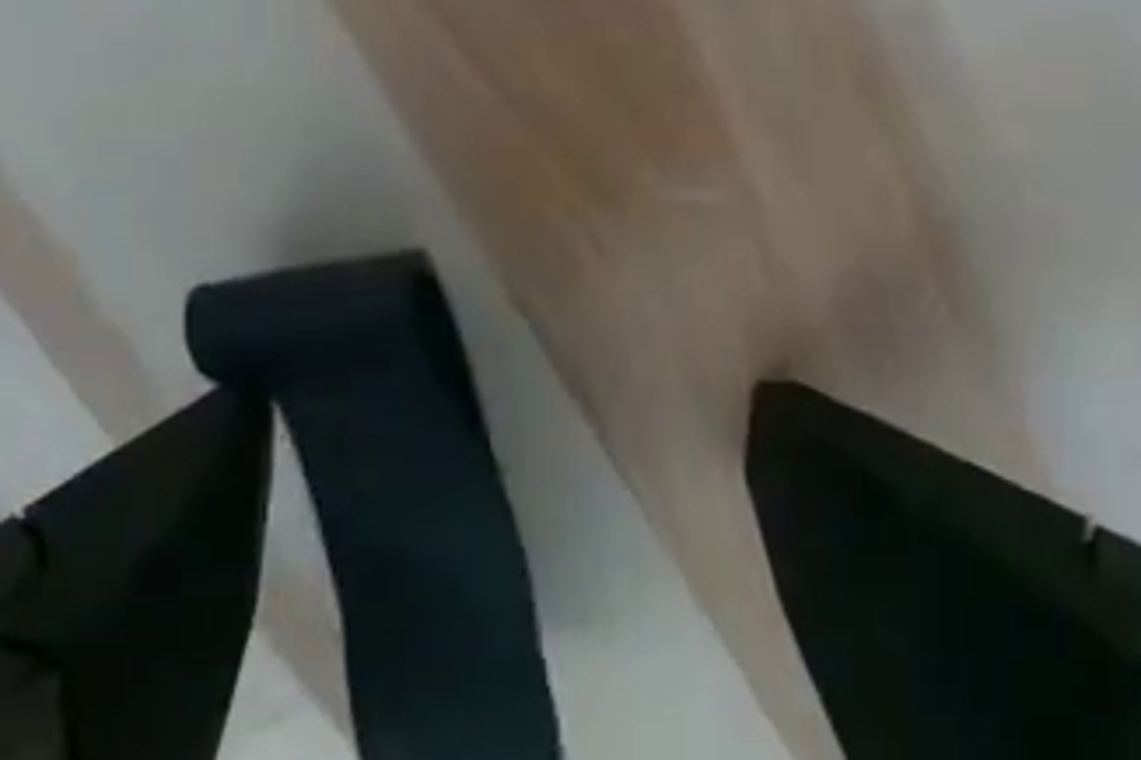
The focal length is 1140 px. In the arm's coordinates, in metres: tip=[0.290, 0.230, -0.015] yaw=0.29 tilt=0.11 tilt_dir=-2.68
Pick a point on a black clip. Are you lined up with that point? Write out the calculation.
Black clip: at (379, 513)
Where the gripper would land: (519, 424)
Error right in the image ~ -0.012 m
Error up in the image ~ -0.005 m
Image right, in the arm's axes = (cos(yaw), sin(yaw)) = (cos(0.29), sin(0.29)) = (0.958, 0.286)
Image up, in the arm's axes = (-sin(yaw), cos(yaw)) = (-0.286, 0.958)
Move = error right * image right + error up * image up = -0.012 * (0.958, 0.286) + (-0.005) * (-0.286, 0.958) = (-0.010, -0.008) m
Goal = tip + move = (0.290, 0.230) + (-0.010, -0.008) = (0.280, 0.222) m
Length of the move = sqrt((-0.010)**2 + (-0.008)**2) = 0.013 m
Lined up (within 0.02 m)? 0.013 < 0.02, so yes
